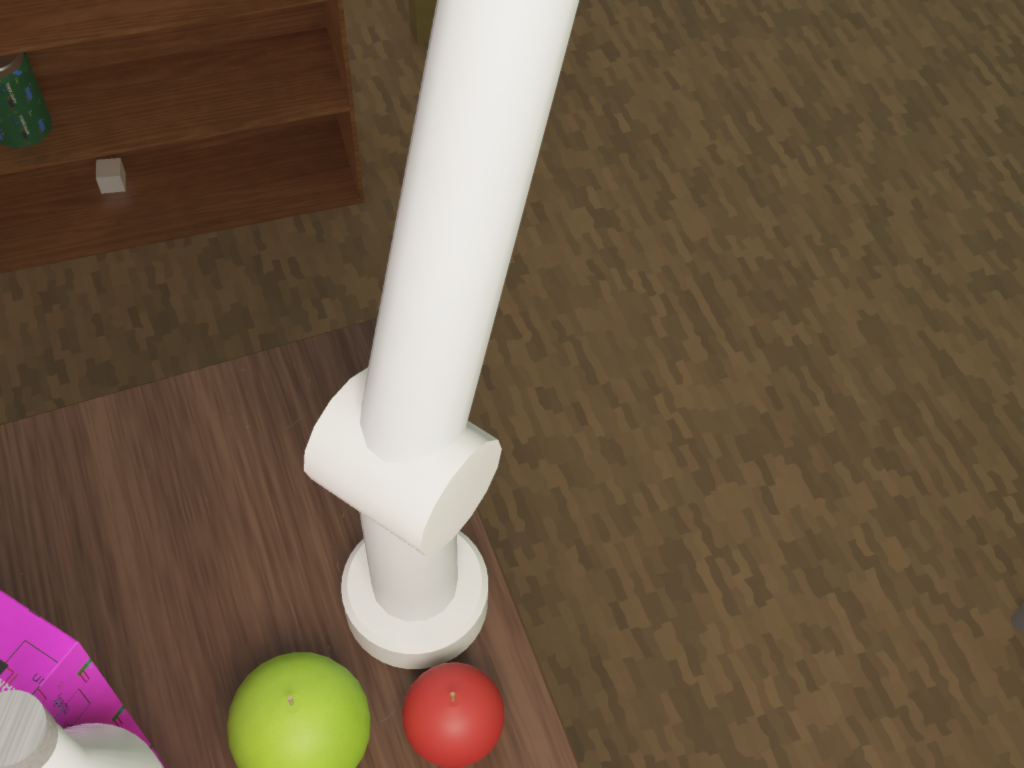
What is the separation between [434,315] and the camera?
0.59 metres

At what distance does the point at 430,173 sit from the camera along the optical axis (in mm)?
549

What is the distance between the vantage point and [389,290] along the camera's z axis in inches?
23.74

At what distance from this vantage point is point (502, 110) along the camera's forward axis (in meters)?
0.52

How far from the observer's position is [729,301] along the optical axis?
1914 mm

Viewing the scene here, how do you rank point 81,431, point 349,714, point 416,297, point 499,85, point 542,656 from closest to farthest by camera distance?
point 499,85
point 416,297
point 349,714
point 81,431
point 542,656

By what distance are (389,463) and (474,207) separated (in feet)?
0.53

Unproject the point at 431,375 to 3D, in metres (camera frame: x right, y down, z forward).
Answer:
(-0.038, -0.004, 0.616)

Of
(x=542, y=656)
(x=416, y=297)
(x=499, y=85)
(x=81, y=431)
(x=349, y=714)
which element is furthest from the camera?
(x=542, y=656)

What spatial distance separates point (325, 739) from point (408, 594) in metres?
0.10

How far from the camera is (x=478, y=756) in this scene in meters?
0.77

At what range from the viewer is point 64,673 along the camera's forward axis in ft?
2.04

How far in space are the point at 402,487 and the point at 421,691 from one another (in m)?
0.18

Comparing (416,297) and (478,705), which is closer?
(416,297)

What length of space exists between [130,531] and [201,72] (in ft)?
3.67

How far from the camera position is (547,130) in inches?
81.95

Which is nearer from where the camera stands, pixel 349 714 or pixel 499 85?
pixel 499 85

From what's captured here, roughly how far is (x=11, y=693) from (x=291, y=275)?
1.44 metres

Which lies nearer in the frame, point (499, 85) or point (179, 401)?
point (499, 85)

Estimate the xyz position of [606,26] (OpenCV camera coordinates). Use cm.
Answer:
(15.9, -60.2, 220.9)

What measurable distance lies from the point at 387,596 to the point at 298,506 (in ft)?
0.43

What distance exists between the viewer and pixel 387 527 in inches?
26.61

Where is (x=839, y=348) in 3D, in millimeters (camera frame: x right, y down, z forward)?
(468, -51, 1875)
